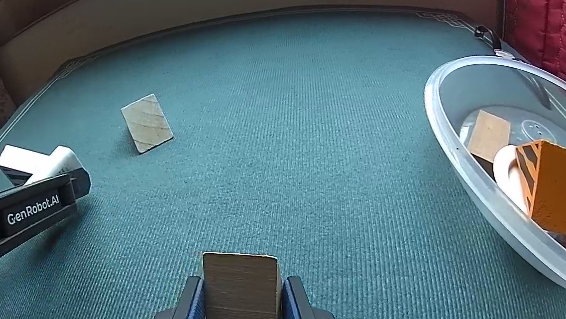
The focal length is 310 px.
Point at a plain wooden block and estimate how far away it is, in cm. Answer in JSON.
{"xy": [144, 116], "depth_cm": 22.6}
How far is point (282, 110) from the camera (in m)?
0.228
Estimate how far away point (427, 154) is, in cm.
17.1
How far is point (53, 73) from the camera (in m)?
0.526
